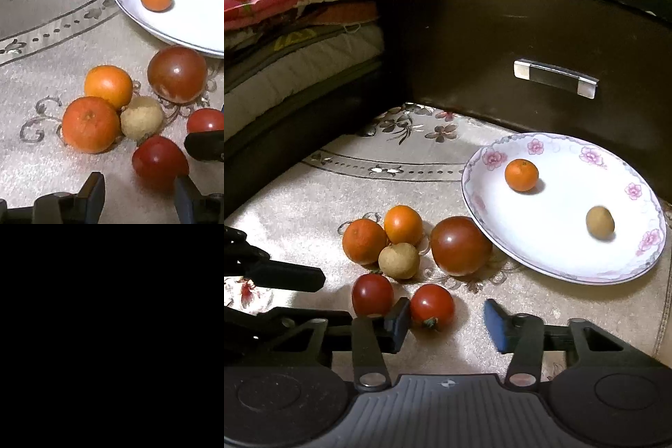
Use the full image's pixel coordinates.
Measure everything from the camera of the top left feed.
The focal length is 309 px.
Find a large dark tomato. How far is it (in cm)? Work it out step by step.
Position in the image: (177, 74)
Opposite edges: (147, 68), (206, 82)
Size in pixels = sqrt((206 - 147)^2 + (82 - 68)^2) = 61 px
Real size ≈ 4.2 cm
Distance from the camera = focal length * real size / size in pixels = 309 * 4.2 / 61 = 21.3 cm
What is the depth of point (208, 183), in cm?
18.9
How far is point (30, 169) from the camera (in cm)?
18.0
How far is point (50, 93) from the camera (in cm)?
21.7
